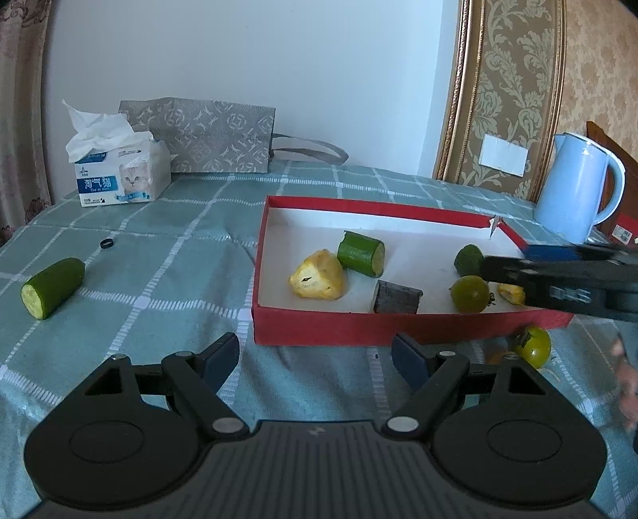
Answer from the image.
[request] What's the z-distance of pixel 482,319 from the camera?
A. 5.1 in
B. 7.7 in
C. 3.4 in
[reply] B. 7.7 in
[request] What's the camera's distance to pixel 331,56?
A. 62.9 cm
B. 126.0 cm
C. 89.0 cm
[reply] A. 62.9 cm
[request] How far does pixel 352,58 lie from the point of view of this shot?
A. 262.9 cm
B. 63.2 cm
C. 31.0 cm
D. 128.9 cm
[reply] B. 63.2 cm
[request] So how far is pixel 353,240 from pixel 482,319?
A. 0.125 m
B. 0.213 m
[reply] A. 0.125 m
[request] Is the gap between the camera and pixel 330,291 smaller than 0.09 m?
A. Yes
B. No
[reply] B. No
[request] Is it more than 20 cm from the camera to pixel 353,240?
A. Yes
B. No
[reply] A. Yes
